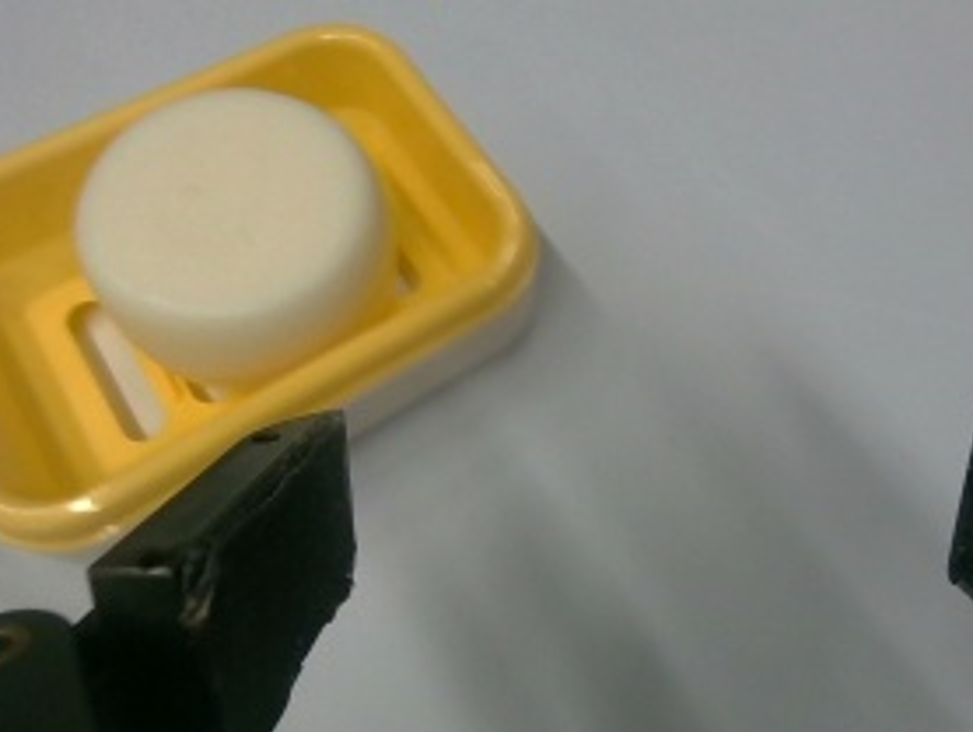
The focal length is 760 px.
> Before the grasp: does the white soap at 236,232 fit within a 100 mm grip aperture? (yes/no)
yes
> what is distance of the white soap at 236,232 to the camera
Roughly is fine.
about 0.16 m
